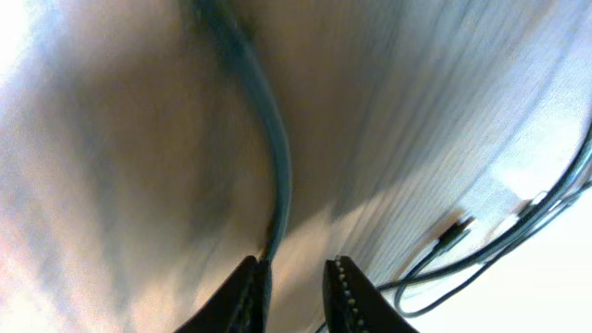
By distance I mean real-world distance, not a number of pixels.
d(point (x=338, y=36), point (x=158, y=300)): 9.9 cm
d(point (x=527, y=41), point (x=487, y=212)): 15.2 cm
d(point (x=291, y=45), point (x=388, y=215)): 10.1 cm
closest between point (x=185, y=207) and point (x=487, y=212): point (x=185, y=207)
estimated depth of point (x=388, y=215): 14.1 cm
point (x=527, y=41) distance from lens: 10.2 cm
camera range gap point (x=158, y=300) over point (x=291, y=45): 3.7 cm
